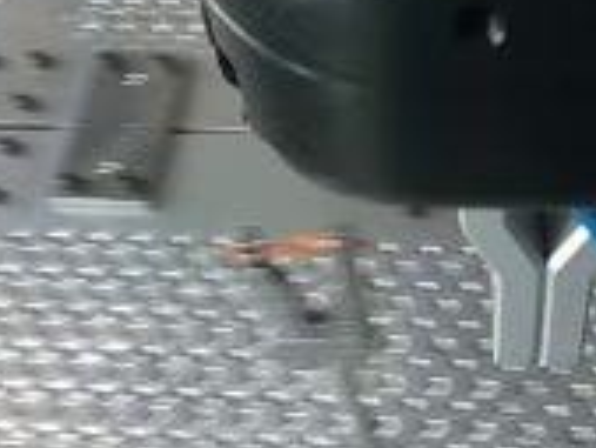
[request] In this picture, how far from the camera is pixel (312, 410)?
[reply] 457 millimetres
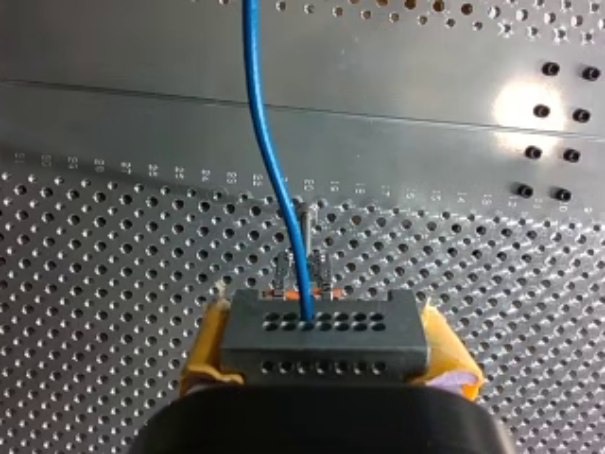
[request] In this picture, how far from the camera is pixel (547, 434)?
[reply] 501 millimetres
